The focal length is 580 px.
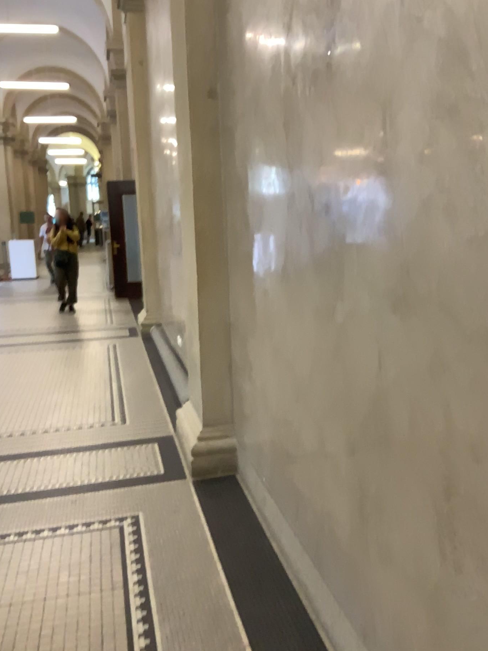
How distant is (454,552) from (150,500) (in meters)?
2.17

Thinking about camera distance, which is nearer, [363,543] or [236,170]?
[363,543]

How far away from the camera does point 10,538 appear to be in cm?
279

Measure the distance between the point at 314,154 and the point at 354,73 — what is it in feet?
1.19

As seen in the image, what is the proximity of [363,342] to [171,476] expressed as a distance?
2.13 m

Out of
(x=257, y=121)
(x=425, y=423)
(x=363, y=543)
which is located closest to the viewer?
(x=425, y=423)

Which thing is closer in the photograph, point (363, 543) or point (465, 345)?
point (465, 345)

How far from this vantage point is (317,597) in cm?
214

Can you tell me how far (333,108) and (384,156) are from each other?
359 millimetres

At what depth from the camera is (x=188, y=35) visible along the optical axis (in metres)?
3.25

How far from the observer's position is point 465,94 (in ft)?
3.56

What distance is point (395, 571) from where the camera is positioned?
152cm

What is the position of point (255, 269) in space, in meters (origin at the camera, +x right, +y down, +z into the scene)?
(0.05, -0.26, 2.66)

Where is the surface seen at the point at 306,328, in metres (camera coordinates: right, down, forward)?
(0.22, 0.01, 2.07)

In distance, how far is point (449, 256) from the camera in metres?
1.18

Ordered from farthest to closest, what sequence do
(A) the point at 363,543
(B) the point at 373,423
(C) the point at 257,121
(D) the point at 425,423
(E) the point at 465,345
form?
1. (C) the point at 257,121
2. (A) the point at 363,543
3. (B) the point at 373,423
4. (D) the point at 425,423
5. (E) the point at 465,345

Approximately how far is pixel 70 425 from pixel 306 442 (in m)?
2.63

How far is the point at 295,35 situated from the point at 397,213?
3.03 ft

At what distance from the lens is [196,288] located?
3406 mm

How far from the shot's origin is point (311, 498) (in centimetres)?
214

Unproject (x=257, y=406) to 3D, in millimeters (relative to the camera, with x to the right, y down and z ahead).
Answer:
(69, 396, 2814)

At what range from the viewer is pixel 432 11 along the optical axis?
117cm

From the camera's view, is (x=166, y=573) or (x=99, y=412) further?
(x=99, y=412)
